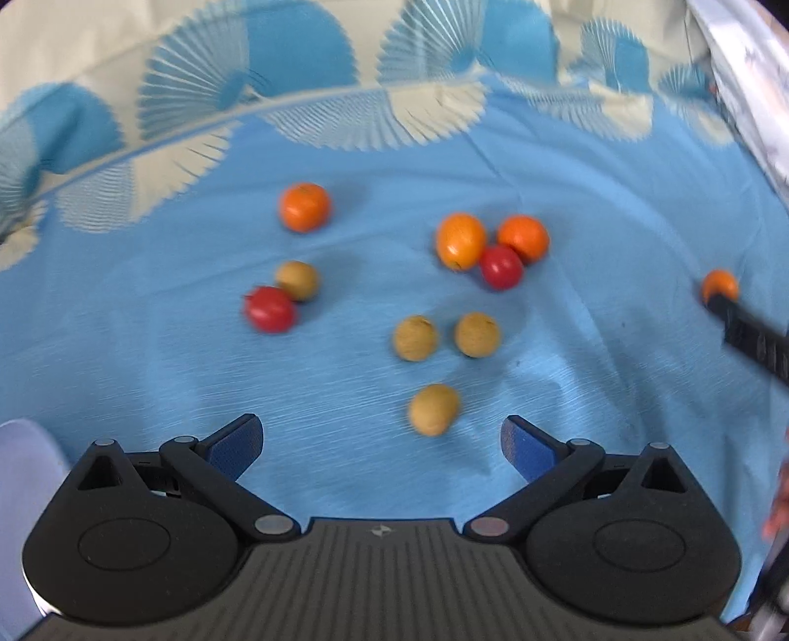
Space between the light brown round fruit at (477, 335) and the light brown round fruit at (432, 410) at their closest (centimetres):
3
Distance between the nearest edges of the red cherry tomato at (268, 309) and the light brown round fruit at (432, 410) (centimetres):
9
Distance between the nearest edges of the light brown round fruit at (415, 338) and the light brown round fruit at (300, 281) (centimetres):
6
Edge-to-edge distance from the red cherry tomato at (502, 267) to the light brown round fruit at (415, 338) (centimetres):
6
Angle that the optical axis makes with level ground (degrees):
60
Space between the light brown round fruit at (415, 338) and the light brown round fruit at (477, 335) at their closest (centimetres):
1
